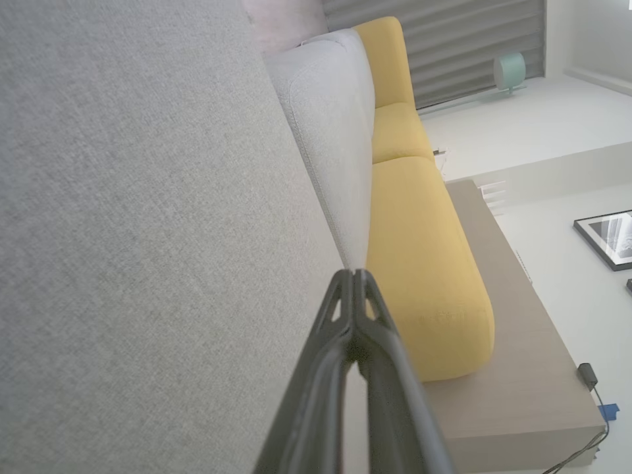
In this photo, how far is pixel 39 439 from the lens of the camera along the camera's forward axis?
13.1cm

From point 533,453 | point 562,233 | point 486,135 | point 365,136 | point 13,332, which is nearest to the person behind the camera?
point 13,332

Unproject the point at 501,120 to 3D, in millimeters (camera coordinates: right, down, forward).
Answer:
(1486, -940, 2472)

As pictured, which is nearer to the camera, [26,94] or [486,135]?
[26,94]

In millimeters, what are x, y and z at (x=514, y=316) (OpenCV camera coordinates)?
(688, 276, 1039)

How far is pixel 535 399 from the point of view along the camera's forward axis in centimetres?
80.2

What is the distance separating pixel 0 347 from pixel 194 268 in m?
0.099

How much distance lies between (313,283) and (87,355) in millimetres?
249

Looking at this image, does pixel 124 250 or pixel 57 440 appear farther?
pixel 124 250

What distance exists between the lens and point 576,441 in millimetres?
728

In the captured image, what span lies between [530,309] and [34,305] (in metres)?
1.266

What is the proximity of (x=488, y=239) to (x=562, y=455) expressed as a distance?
891 millimetres

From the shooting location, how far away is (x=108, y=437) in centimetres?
15.3

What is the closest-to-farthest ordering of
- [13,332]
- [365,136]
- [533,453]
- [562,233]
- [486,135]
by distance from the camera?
[13,332] → [533,453] → [365,136] → [562,233] → [486,135]

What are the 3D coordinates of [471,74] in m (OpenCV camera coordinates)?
(1.605, -1.684, 3.221)

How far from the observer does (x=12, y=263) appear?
0.132 metres

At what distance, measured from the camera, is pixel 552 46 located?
115.35 inches

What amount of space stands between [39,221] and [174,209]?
2.81 inches

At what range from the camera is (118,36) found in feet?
0.638

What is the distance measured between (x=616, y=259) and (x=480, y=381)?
1.045 meters

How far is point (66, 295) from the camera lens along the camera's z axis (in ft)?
0.481

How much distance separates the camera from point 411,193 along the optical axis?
1.323m

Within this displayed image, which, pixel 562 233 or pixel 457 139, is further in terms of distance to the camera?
pixel 457 139
